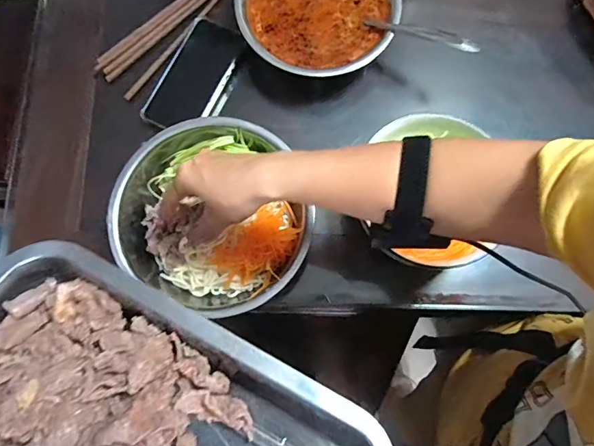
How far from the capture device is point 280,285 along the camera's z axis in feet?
1.529

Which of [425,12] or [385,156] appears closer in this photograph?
[385,156]

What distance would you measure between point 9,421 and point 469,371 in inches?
18.75

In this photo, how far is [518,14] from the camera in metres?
0.624

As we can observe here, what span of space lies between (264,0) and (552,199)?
0.464 meters

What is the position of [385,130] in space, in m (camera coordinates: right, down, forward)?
(0.104, -0.109, 0.512)

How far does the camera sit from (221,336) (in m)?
0.290

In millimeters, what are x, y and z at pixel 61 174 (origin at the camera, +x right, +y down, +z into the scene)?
(-306, -63, 574)

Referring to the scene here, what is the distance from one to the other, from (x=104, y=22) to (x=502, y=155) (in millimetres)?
577

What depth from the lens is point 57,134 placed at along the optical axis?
0.580 m

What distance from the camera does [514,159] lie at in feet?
0.938

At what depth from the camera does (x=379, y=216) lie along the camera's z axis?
0.344m

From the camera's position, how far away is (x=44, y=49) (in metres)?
0.592

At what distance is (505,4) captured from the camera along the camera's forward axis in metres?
0.631

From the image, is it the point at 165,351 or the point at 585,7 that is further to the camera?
the point at 585,7

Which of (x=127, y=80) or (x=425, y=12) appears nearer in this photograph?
(x=127, y=80)

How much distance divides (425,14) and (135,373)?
636 millimetres

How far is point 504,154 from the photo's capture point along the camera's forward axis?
0.291 m

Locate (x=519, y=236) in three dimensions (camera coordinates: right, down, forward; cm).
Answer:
(16.0, 0.9, 31.4)

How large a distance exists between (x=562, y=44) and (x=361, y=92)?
297 mm

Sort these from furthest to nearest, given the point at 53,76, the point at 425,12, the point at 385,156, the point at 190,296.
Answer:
the point at 425,12, the point at 53,76, the point at 190,296, the point at 385,156

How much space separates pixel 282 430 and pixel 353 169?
0.190 metres

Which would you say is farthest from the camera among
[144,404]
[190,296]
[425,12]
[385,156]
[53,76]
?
[425,12]
